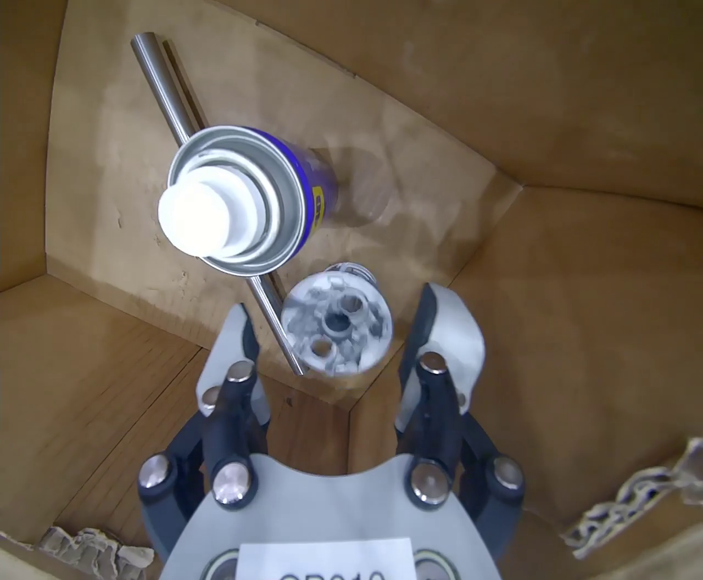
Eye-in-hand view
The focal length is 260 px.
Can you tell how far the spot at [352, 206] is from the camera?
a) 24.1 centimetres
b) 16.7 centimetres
b
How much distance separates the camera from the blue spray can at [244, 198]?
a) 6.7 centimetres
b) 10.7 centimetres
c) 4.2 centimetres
a
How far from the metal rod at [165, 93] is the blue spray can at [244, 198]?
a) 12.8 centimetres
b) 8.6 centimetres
a
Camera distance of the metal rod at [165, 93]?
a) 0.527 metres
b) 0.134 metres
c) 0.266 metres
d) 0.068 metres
b
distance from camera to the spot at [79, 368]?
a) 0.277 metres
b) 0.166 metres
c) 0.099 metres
b
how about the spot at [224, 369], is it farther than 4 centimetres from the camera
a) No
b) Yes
b
